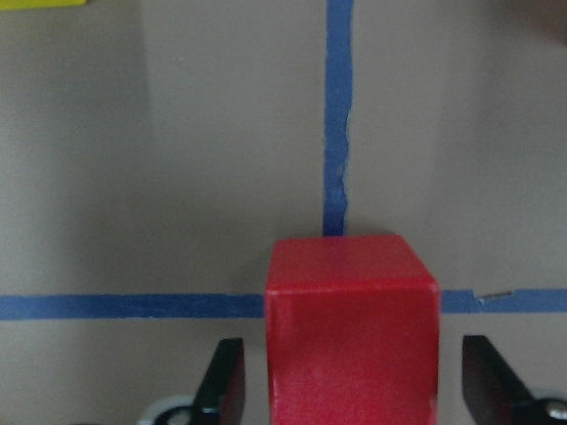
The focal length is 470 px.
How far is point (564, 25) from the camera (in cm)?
16.8
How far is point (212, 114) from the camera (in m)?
0.17
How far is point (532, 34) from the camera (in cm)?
16.9
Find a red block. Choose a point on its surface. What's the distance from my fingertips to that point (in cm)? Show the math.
Where the fingertips would meet: pixel (350, 357), depth ~ 16.0 cm
Red block: pixel (353, 302), depth ~ 13.3 cm
Ahead = object depth - fingertip depth = 13.3 - 16.0 = -2.7 cm
Right of the fingertips ~ -0.1 cm
Down from the fingertips ~ -2.5 cm
Total distance = sqrt(ahead**2 + right**2 + down**2) = sqrt((-2.7)**2 + (-0.1)**2 + (-2.5)**2) = 3.7 cm
